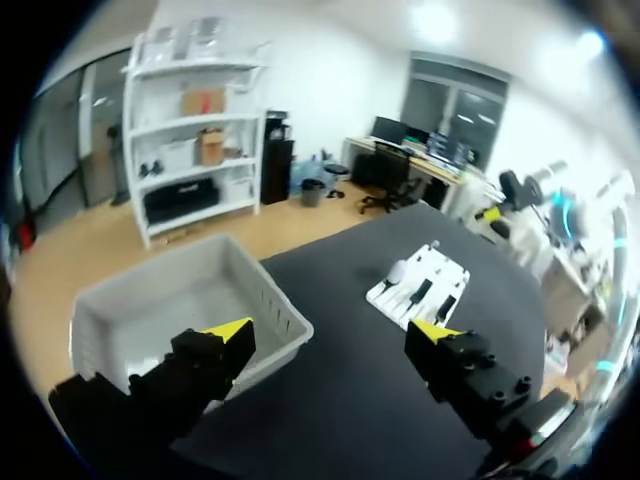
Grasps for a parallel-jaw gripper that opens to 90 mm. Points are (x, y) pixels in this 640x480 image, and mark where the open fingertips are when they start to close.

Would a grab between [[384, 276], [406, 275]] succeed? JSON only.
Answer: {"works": true}

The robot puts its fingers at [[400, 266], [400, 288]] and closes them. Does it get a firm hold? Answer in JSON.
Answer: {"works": true}

